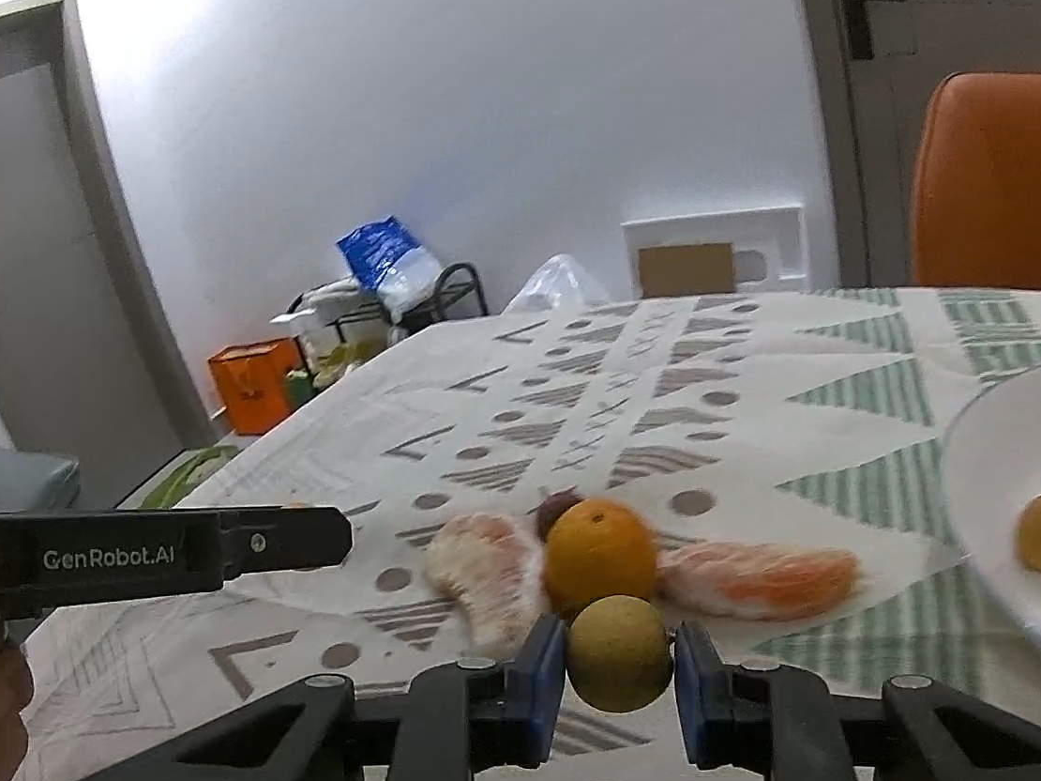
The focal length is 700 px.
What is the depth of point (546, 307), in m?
1.687
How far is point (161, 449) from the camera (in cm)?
240.0
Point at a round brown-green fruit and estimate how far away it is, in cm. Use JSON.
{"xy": [617, 640], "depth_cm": 12.7}
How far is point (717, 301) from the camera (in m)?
0.516
